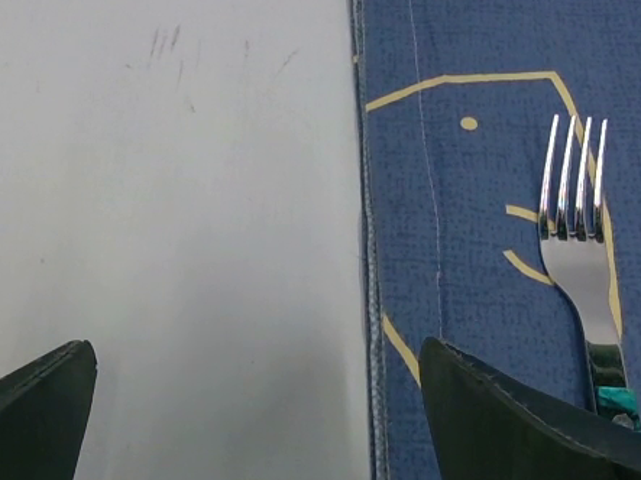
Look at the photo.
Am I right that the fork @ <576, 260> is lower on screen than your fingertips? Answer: No.
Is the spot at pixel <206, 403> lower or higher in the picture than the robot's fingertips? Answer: In the picture, the spot at pixel <206, 403> appears lower than the robot's fingertips.
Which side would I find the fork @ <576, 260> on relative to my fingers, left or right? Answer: The fork @ <576, 260>? right.
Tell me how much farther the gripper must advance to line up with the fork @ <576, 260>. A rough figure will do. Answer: 2 in forward.
